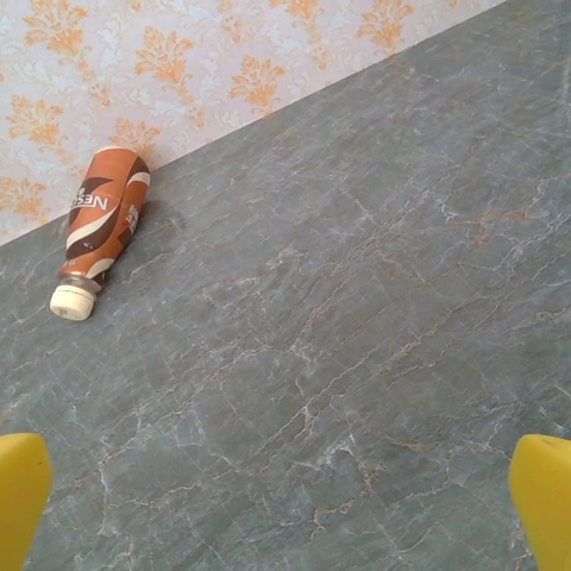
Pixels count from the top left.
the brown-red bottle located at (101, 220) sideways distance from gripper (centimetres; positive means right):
-15
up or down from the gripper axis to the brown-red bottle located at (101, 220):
down
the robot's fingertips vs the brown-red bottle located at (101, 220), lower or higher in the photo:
lower
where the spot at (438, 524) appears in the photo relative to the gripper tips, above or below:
below
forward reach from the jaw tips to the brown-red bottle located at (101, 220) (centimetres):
31
